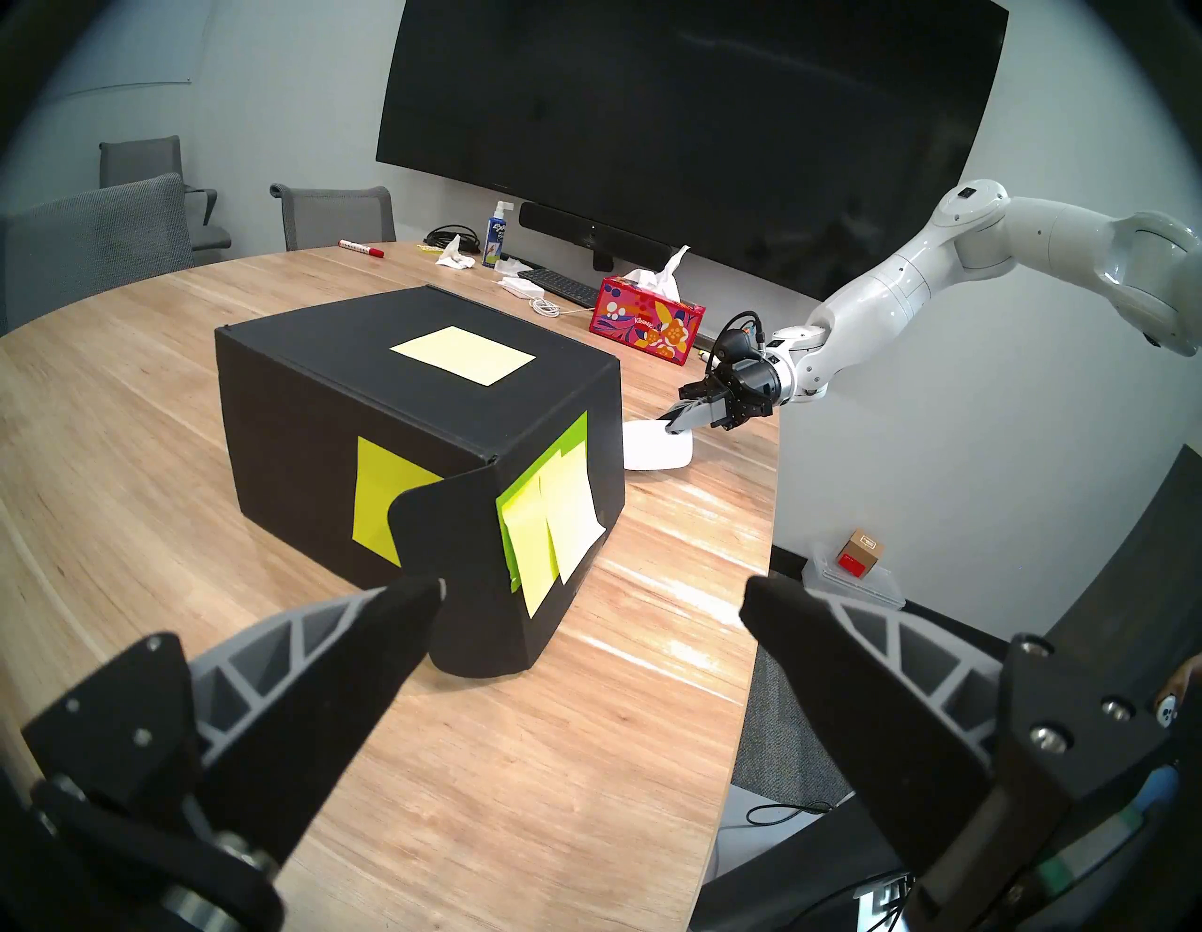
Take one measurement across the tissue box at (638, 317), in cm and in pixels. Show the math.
Real size ≈ 22.4 cm
Edge pixels: (597, 303), (694, 337)
Size in pixels = √((694 - 597)² + (337 - 303)²) = 103 px
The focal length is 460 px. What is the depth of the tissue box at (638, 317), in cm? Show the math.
Distance = focal length × real size / size in pixels = 460 × 22.4 / 103 = 100.0 cm
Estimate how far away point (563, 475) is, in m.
0.305
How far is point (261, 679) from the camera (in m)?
0.064
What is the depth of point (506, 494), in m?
0.237
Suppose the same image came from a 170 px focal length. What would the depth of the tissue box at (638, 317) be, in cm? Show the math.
Distance = focal length × real size / size in pixels = 170 × 22.4 / 103 = 37.0 cm
